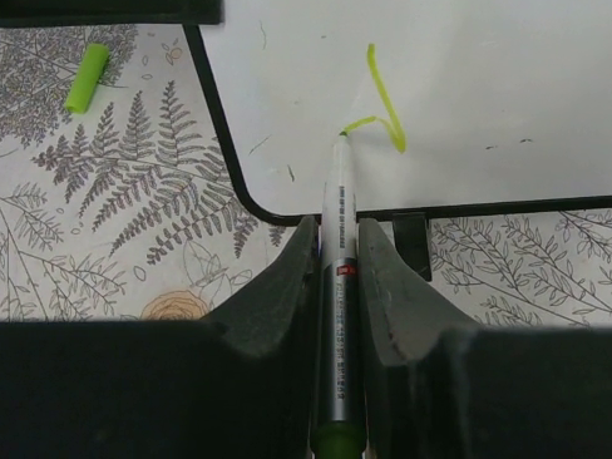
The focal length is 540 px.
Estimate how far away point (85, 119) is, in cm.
30.7
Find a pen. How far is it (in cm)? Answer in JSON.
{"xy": [337, 435], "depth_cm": 9.0}
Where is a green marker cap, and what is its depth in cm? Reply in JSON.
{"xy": [94, 59], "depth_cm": 31.4}
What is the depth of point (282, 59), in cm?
20.1
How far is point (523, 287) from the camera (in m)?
0.229
